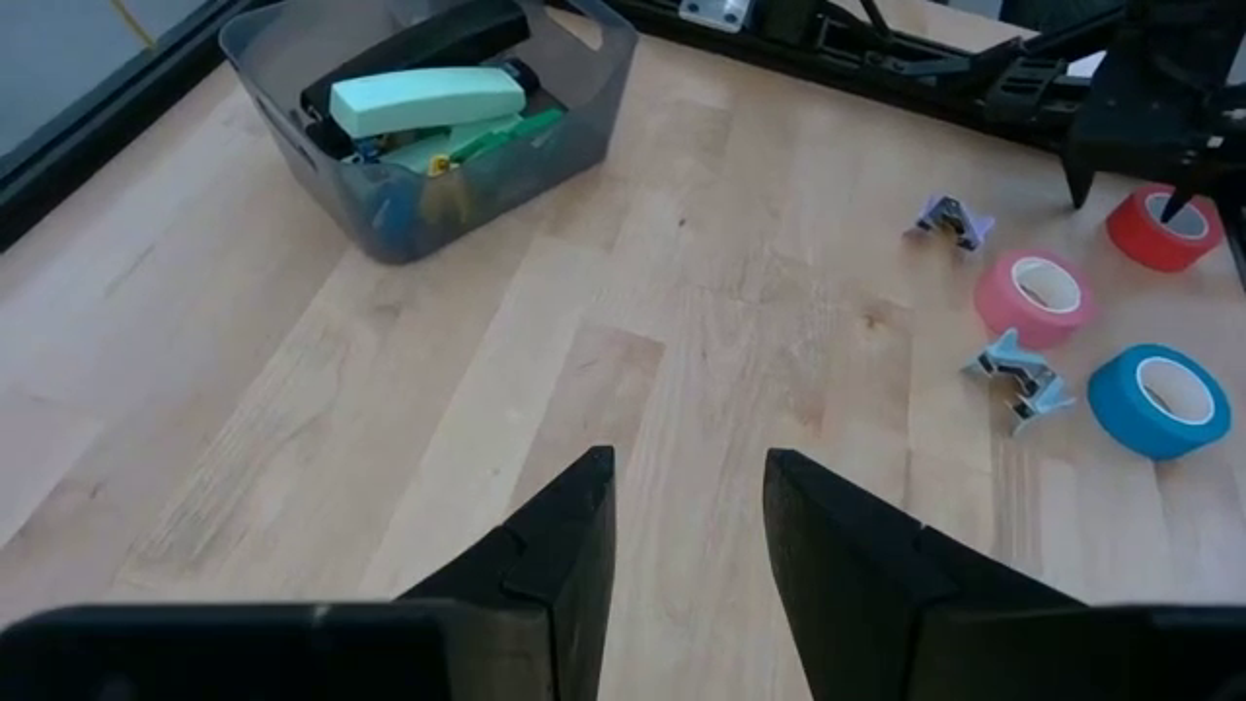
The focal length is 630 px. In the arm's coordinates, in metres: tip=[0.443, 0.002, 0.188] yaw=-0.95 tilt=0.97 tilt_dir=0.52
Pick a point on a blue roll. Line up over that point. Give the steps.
Blue roll: pixel (1157, 398)
Going straight down, the gripper lands at: (587, 659)
Error right in the image ≈ 0.306 m
Error up in the image ≈ 0.132 m
Image right, in the arm's axes = (cos(yaw), sin(yaw)) = (cos(-0.95), sin(-0.95)) = (0.582, -0.813)
Image up, in the arm's axes = (-sin(yaw), cos(yaw)) = (0.813, 0.582)
Move = error right * image right + error up * image up = 0.306 * (0.582, -0.813) + 0.132 * (0.813, 0.582) = (0.285, -0.172) m
Goal = tip + move = (0.443, 0.002) + (0.285, -0.172) = (0.728, -0.170) m
Distance to move = sqrt(0.285^2 + (-0.172)^2) = 0.333 m
Lined up already (within 0.02 m)? 0.333 >= 0.02, so no
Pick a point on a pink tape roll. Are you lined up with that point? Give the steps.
Pink tape roll: pixel (1032, 295)
Going straight down, the gripper lands at: (587, 659)
Error right in the image ≈ 0.258 m
Error up in the image ≈ 0.201 m
Image right, in the arm's axes = (cos(yaw), sin(yaw)) = (cos(-0.95), sin(-0.95)) = (0.582, -0.813)
Image up, in the arm's axes = (-sin(yaw), cos(yaw)) = (0.813, 0.582)
Move = error right * image right + error up * image up = 0.258 * (0.582, -0.813) + 0.201 * (0.813, 0.582) = (0.314, -0.093) m
Goal = tip + move = (0.443, 0.002) + (0.314, -0.093) = (0.757, -0.091) m
Distance to move = sqrt(0.314^2 + (-0.093)^2) = 0.327 m
Lined up (within 0.02 m)? 0.327 >= 0.02, so no
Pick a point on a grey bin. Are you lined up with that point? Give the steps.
Grey bin: pixel (296, 37)
Going straight down, the gripper lands at: (587, 659)
Error right in the image ≈ -0.185 m
Error up in the image ≈ 0.304 m
Image right, in the arm's axes = (cos(yaw), sin(yaw)) = (cos(-0.95), sin(-0.95)) = (0.582, -0.813)
Image up, in the arm's axes = (-sin(yaw), cos(yaw)) = (0.813, 0.582)
Move = error right * image right + error up * image up = -0.185 * (0.582, -0.813) + 0.304 * (0.813, 0.582) = (0.139, 0.327) m
Goal = tip + move = (0.443, 0.002) + (0.139, 0.327) = (0.582, 0.329) m
Distance to move = sqrt(0.139^2 + 0.327^2) = 0.355 m
Lined up (within 0.02 m)? 0.355 >= 0.02, so no
